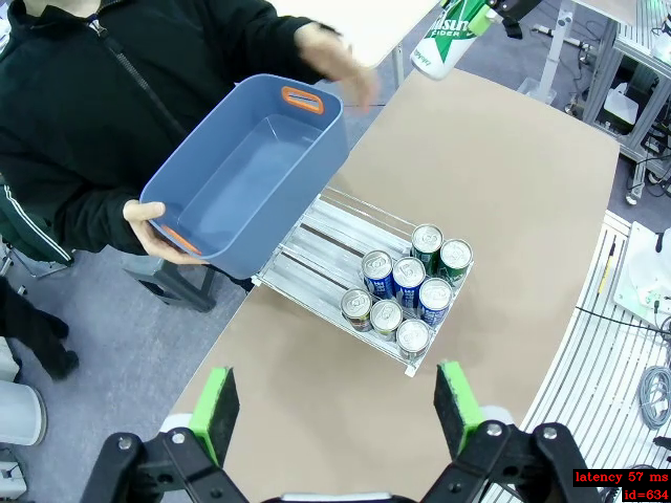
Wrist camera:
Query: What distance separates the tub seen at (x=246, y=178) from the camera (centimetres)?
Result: I'd say 58.4 cm.
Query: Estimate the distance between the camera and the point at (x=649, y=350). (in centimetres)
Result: Its depth is about 67.5 cm.
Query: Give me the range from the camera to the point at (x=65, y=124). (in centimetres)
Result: Approximately 46.9 cm.
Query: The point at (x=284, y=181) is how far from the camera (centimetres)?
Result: It's 45.8 cm away.
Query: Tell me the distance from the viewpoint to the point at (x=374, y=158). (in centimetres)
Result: Estimated at 84.3 cm.
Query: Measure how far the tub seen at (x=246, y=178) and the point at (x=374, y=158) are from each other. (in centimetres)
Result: roughly 36.0 cm
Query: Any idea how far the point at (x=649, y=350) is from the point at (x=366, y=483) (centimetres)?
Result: Looks like 73.9 cm.
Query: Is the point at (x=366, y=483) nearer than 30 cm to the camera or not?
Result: No
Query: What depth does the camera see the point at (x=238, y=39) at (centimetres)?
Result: Its depth is about 63.2 cm.
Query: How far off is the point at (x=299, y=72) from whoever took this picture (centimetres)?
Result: The depth is 61.9 cm.
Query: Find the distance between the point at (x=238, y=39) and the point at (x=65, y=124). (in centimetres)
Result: The distance is about 36.0 cm.
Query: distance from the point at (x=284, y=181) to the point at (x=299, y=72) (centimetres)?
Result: It's about 28.4 cm.
